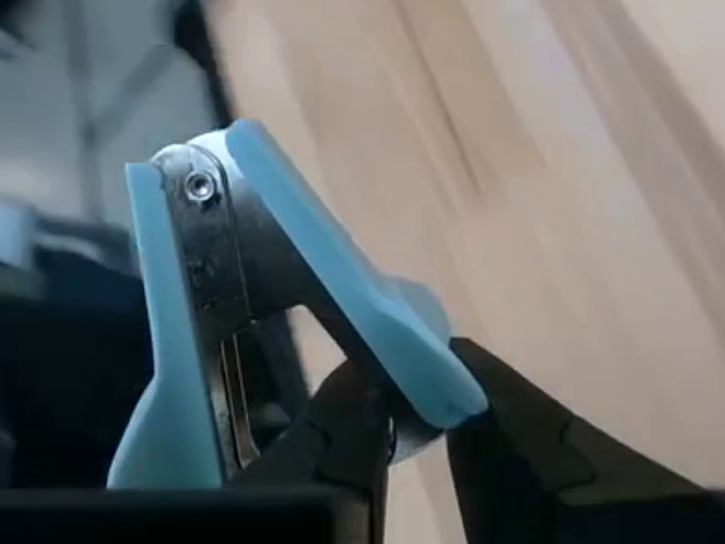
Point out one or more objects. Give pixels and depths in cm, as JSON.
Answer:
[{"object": "light blue stapler remover", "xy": [245, 306], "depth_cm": 10.2}]

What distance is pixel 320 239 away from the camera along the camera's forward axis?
0.310 ft

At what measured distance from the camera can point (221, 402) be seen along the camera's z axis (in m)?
0.100

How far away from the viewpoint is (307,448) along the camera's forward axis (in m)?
0.065

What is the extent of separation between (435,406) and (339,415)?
17mm

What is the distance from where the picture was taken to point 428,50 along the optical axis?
0.806 feet

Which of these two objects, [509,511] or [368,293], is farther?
[368,293]

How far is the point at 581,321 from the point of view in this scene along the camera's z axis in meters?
0.194

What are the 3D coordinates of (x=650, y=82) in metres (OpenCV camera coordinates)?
(0.090, -0.060, 0.186)

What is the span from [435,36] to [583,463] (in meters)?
0.217

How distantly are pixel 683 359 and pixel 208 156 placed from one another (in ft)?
0.482

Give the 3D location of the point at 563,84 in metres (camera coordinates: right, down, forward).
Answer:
(0.069, -0.065, 0.205)

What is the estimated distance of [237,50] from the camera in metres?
0.336

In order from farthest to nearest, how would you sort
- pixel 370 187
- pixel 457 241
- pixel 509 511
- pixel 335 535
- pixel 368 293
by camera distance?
pixel 370 187, pixel 457 241, pixel 368 293, pixel 509 511, pixel 335 535

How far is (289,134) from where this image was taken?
29.9 centimetres

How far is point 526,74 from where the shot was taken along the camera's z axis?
0.215m

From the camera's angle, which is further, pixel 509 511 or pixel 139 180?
pixel 139 180

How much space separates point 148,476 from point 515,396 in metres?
0.060
